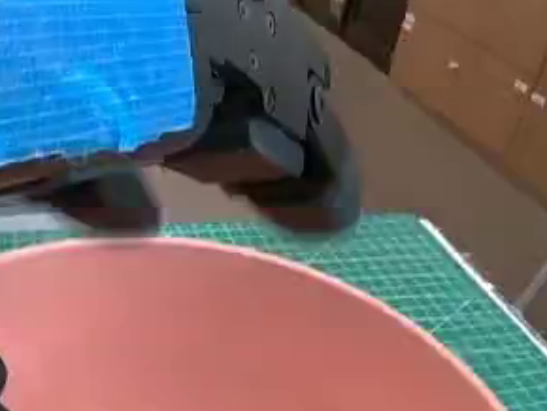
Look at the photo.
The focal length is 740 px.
point (x=530, y=146) z distance from camera:
2.24 m
which farther point (x=63, y=259) vs point (x=429, y=25):
point (x=429, y=25)
point (x=217, y=236) z distance from camera:
0.44 m
